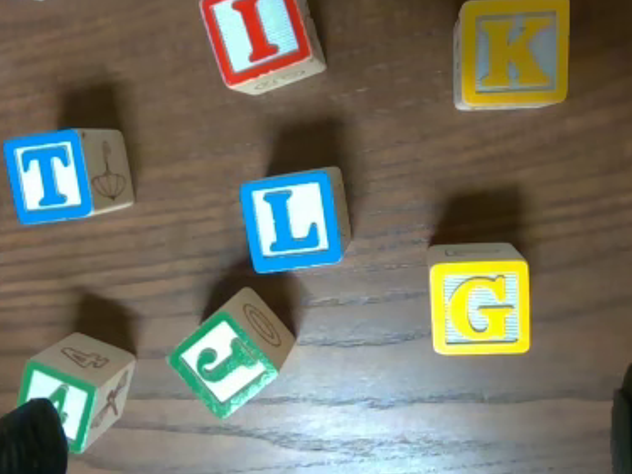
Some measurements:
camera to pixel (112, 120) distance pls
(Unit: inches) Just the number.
8.4
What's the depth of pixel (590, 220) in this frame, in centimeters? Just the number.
19.0
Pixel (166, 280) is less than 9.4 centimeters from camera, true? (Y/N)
N
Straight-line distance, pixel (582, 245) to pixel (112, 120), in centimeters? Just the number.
18.2
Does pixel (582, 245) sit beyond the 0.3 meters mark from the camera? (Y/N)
N
